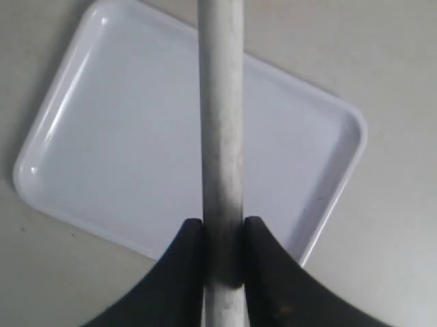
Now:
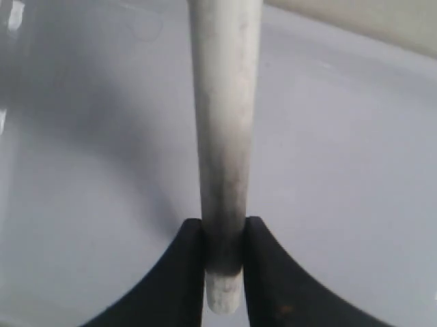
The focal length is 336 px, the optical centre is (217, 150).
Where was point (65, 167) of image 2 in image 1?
[104, 114]
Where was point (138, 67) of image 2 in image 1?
[158, 63]
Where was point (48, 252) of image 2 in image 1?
[81, 167]
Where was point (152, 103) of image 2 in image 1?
[163, 83]
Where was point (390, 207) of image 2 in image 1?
[277, 149]
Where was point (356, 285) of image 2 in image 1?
[259, 192]
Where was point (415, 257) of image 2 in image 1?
[288, 177]
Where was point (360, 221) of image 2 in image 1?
[263, 155]
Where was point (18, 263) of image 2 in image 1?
[57, 174]
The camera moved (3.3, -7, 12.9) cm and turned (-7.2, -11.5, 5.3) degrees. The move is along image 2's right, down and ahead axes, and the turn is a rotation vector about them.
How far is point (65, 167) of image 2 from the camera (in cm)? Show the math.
Match in image 1: (104, 114)
Lens distortion: small
Corrected for the turn = (104, 114) rotated by (7.2, 11.5, -5.3) degrees = (169, 80)
Parallax in x = 169 - 65 = 104 px
Pixels from centre = 169 - 217 = -48 px
Depth = (focal length · move right - pixels from centre · move ahead) / parallax = (336 · 3.3 - (-48) · 12.9) / 104 = (1108.8 - (-619.2)) / 104 = 1728 / 104 = 16.6 cm
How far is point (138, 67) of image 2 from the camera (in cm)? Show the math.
Match in image 1: (158, 63)
Lens distortion: small
Corrected for the turn = (158, 63) rotated by (7.2, 11.5, -5.3) degrees = (215, 21)
Parallax in x = 215 - 138 = 77 px
Pixels from centre = 215 - 217 = -2 px
Depth = (focal length · move right - pixels from centre · move ahead) / parallax = (336 · 3.3 - (-2) · 12.9) / 77 = (1108.8 - (-25.8)) / 77 = 1134.6 / 77 = 14.7 cm
